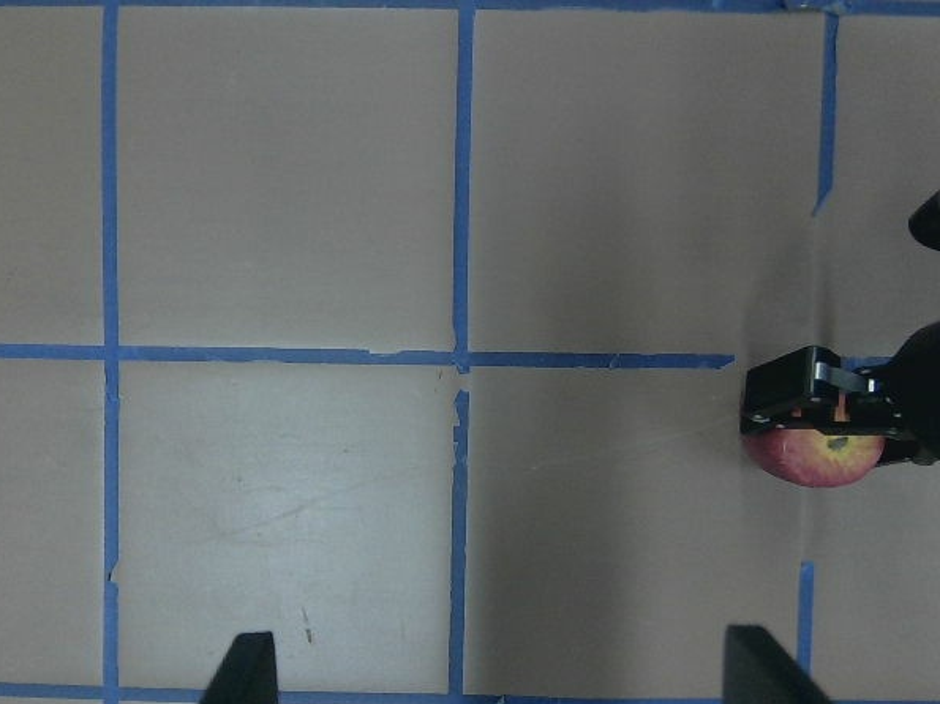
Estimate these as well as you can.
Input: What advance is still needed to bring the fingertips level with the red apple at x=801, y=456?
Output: Around 278 millimetres
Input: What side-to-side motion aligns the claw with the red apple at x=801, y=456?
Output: Right: 202 millimetres
